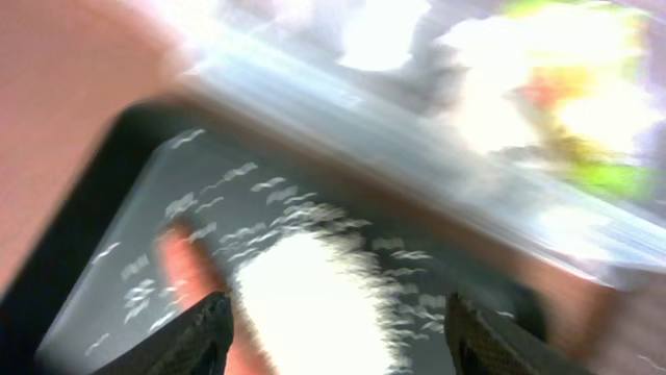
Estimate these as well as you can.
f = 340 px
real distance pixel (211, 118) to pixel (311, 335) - 159 mm
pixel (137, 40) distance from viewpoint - 241 mm
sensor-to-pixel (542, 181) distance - 237 mm
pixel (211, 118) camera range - 231 mm
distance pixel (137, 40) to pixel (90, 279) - 167 mm
